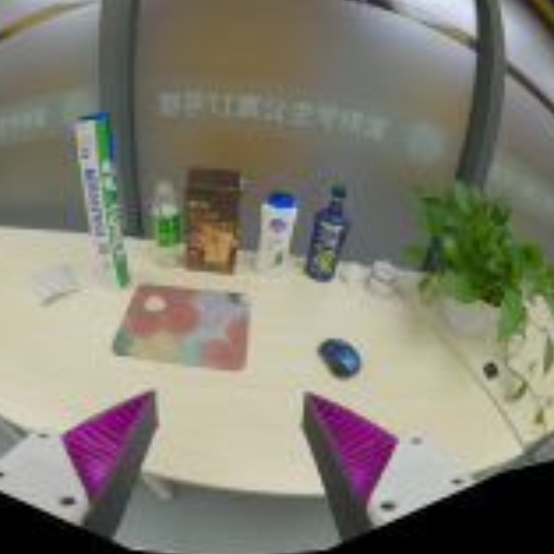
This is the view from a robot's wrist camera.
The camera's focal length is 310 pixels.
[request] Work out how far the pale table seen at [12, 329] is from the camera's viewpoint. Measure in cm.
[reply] 47.9
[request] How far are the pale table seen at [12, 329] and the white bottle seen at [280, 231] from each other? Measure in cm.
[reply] 64.9
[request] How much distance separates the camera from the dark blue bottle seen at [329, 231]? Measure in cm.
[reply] 68.4
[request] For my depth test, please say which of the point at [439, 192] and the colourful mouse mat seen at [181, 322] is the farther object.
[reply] point at [439, 192]
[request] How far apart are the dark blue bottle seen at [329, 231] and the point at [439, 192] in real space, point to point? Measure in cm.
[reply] 43.0
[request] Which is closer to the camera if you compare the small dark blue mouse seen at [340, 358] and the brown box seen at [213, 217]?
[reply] small dark blue mouse
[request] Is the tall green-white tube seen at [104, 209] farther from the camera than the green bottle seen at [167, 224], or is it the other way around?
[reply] green bottle
